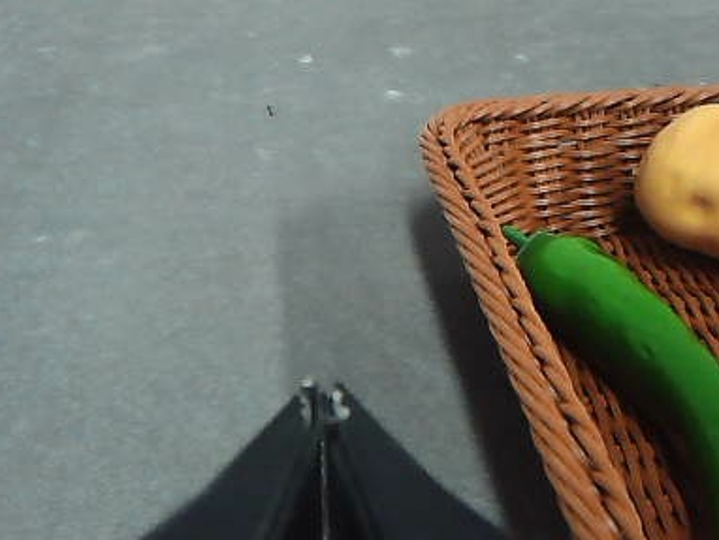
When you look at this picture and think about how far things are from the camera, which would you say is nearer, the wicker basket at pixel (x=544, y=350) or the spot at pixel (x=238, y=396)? the wicker basket at pixel (x=544, y=350)
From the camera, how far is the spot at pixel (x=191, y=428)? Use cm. 28.9 centimeters
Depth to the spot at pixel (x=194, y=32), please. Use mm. 610 millimeters
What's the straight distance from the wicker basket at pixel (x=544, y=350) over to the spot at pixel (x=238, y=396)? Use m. 0.117 meters
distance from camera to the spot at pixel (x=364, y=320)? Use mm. 336 millimeters
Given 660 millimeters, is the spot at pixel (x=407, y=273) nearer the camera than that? yes
